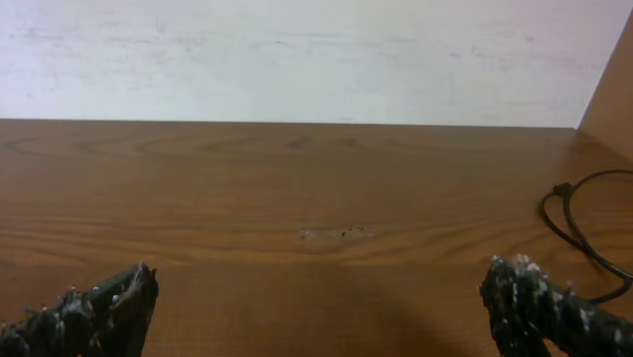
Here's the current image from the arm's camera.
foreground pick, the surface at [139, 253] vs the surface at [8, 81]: surface at [139, 253]
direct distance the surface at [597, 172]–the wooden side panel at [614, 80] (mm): 203
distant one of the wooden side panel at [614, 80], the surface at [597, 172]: wooden side panel at [614, 80]
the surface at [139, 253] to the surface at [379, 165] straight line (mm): 331
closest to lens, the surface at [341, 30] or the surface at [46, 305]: surface at [46, 305]
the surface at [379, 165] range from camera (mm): 491
